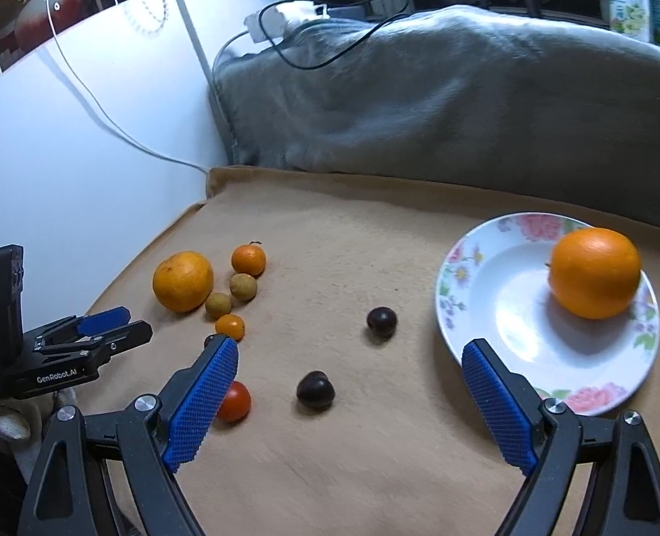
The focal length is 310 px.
Which sits in front relative to the camera, the spot at pixel <185, 404> or the spot at pixel <509, 31>? -> The spot at pixel <185, 404>.
quick check: the spot at pixel <517, 260> or the spot at pixel <92, 137> closer to cam? -> The spot at pixel <517, 260>.
dist the spot at pixel <185, 404> to the spot at pixel <318, 276>? A rough figure will do. Write numbers in words. -> Nine inches.
please estimate depth for the spot at pixel <318, 276>
A rough figure will do. Write numbers in words. -> Twelve inches.
Tell me the distance from the camera to the spot at pixel <454, 377>. A rough figure will do. Write numbers in words. -> Seven inches.
How far does the spot at pixel <208, 444> lie from the point of view of this shot? A rough figure will do. Write numbers in words. -> Eight inches.
